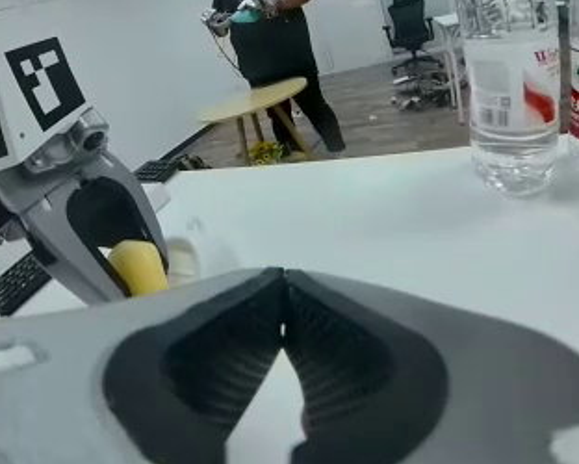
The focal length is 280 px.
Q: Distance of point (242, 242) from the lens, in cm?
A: Around 33.6cm.
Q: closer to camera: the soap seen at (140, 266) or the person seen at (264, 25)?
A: The soap is closest.
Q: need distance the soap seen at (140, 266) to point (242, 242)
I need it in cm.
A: About 16.1cm, straight-line.
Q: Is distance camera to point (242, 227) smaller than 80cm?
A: yes
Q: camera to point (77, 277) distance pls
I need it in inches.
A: 5.7in.
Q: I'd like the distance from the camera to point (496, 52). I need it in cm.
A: 16.9cm or so.
